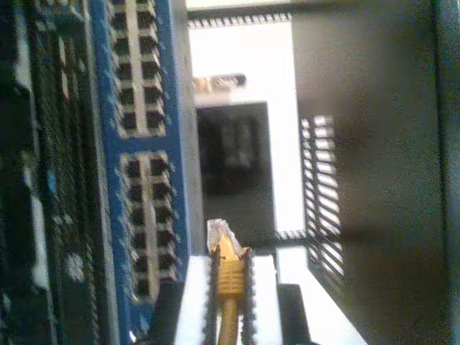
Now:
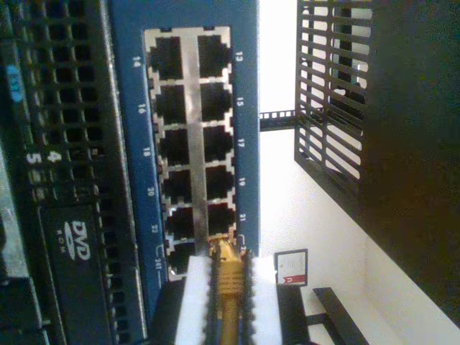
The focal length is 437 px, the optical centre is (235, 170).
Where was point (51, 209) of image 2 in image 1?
[63, 247]
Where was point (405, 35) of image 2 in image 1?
[351, 157]
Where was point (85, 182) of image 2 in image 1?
[83, 233]
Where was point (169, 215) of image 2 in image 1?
[134, 259]
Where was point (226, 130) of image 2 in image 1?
[167, 206]
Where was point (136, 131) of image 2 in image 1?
[114, 206]
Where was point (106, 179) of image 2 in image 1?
[94, 231]
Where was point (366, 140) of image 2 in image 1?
[343, 242]
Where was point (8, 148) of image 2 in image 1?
[45, 213]
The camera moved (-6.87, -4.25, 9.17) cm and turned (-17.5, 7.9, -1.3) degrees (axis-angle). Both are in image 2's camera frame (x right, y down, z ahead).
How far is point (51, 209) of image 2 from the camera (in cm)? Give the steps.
Match in image 1: (63, 247)
Lens distortion: small
Without the rotation = (63, 247) rotated by (17.5, -7.9, 1.3) degrees = (-10, 108)
Disparity in y = 108 - 209 = -101 px
Pixels from centre = 108 - 170 = -62 px
Depth = (focal length * move down - pixels from centre * move ahead) / disparity = (437 * (-4.25) - (-62) * 9.17) / (-101) = (-1857.25 - (-568.54)) / (-101) = -1288.71 / (-101) = 12.8 cm
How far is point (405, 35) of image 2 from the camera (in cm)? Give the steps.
Match in image 1: (351, 157)
Lens distortion: small
Without the rotation = (351, 157) rotated by (17.5, -7.9, 1.3) degrees = (294, 22)
Disparity in x = 294 - 405 = -111 px
Pixels from centre = 294 - 235 = 59 px
Depth = (focal length * move right - pixels from centre * move ahead) / disparity = (437 * (-6.87) - 59 * 9.17) / (-111) = (-3002.19 - 541.03) / (-111) = -3543.22 / (-111) = 31.9 cm
